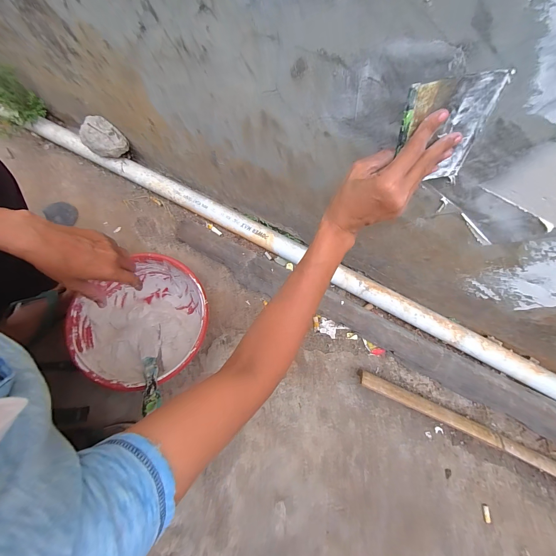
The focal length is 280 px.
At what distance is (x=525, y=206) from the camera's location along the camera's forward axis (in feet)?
1.102

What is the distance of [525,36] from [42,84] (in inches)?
37.92

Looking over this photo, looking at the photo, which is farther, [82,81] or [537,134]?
[82,81]

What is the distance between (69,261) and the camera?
1.083ft

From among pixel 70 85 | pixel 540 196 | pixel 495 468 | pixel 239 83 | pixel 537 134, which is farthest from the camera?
pixel 70 85

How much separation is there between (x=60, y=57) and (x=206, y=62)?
15.79 inches

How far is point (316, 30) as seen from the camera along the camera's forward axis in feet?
0.970

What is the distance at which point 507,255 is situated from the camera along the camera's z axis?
40.6 cm

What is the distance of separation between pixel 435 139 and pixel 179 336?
53.6 centimetres

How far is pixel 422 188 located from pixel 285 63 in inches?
9.28

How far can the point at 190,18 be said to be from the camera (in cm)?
35.8

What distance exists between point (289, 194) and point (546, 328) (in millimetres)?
510

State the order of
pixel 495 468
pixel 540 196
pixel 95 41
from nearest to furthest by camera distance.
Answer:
pixel 540 196 < pixel 95 41 < pixel 495 468

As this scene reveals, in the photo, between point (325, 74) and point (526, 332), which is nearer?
point (325, 74)

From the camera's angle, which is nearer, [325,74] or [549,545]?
[325,74]

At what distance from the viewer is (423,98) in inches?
10.23

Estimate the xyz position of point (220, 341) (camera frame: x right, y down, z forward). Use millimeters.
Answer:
(-127, 140, 621)

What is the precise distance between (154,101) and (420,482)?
874mm

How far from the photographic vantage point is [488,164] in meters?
0.319

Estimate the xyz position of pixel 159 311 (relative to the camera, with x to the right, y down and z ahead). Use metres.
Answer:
(-0.258, 0.073, 0.616)

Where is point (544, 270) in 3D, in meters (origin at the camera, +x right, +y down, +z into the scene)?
(0.372, -0.010, 0.394)

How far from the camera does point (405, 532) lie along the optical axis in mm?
514

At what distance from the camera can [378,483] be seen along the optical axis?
53.9cm
